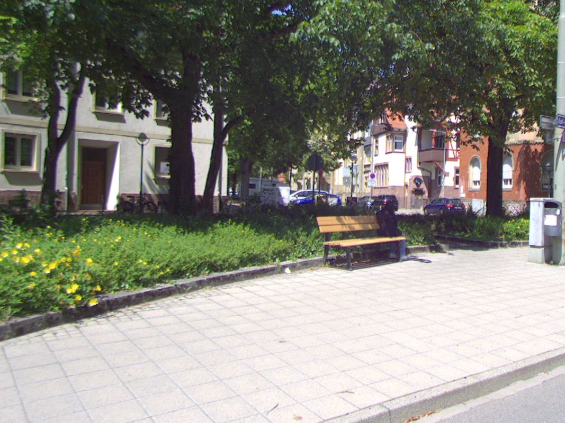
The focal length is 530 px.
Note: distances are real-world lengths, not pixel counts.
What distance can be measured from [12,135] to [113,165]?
4511 mm

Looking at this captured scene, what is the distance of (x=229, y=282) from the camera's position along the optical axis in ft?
23.9

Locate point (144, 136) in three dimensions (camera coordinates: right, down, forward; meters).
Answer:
(-6.97, -3.74, 28.29)

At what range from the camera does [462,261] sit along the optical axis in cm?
974

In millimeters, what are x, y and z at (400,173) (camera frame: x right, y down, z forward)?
(13656, -4215, 59431)

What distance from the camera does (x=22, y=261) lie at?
5324 millimetres

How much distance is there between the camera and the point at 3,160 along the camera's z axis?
24728 millimetres

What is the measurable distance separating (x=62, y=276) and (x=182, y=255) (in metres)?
1.82

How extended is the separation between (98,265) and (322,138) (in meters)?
44.4

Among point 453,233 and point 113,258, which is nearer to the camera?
point 113,258

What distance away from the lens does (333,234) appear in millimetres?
9712

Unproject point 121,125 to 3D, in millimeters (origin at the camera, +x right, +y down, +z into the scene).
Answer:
(-7929, -4163, 27727)

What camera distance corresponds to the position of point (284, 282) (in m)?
7.35

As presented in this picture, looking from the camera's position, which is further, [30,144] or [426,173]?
[426,173]

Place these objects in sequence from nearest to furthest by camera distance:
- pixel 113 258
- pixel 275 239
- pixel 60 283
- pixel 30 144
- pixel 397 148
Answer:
pixel 60 283 < pixel 113 258 < pixel 275 239 < pixel 30 144 < pixel 397 148

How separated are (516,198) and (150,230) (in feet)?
105

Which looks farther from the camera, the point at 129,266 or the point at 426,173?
the point at 426,173

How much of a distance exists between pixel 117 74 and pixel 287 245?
624cm

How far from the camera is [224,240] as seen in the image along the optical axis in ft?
27.4

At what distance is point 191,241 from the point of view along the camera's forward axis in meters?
7.65

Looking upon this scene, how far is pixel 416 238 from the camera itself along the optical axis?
1153 centimetres

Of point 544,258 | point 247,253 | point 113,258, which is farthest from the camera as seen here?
point 544,258

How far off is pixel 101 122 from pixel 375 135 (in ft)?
143
